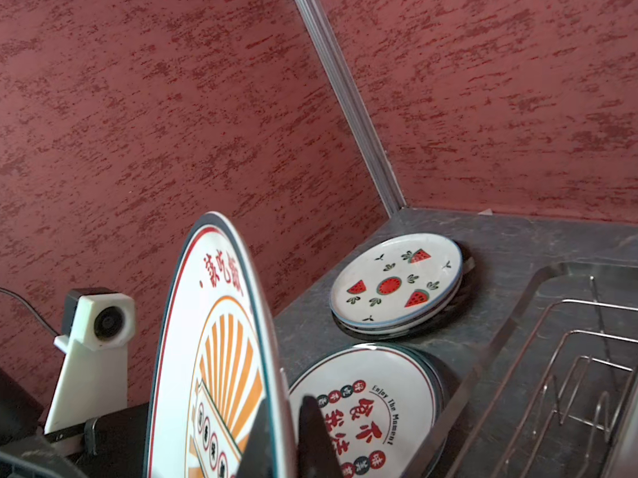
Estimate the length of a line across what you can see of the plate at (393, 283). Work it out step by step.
Real size ≈ 20.4 cm
Opposite edges: (334, 312), (459, 250)
Size in pixels = √((459 - 334)² + (312 - 250)²) = 140 px
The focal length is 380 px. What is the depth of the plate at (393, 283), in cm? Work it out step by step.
Depth = focal length · real size / size in pixels = 380 · 20.4 / 140 = 55.4 cm
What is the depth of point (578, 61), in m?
0.46
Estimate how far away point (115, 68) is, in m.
0.65
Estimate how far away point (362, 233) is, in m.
0.89
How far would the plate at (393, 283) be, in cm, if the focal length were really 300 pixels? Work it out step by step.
Depth = focal length · real size / size in pixels = 300 · 20.4 / 140 = 43.7 cm
